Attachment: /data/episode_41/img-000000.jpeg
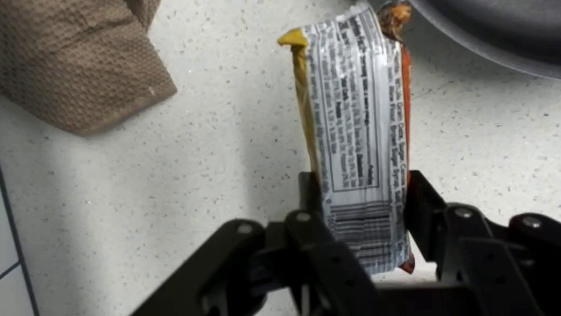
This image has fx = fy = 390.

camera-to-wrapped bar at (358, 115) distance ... 5.7 inches
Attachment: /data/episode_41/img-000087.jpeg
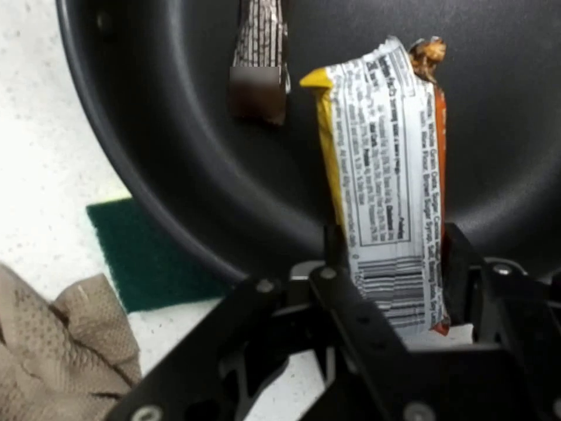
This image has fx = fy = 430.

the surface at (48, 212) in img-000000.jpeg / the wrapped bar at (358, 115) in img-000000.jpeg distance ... 12.1 inches
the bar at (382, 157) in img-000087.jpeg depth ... 5.8 inches
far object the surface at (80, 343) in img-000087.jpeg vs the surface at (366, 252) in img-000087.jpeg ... the surface at (80, 343) in img-000087.jpeg
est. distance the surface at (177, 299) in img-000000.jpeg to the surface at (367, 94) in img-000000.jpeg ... 3.6 inches
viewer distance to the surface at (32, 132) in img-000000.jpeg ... 12.5 inches
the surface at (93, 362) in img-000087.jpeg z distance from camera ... 11.2 inches
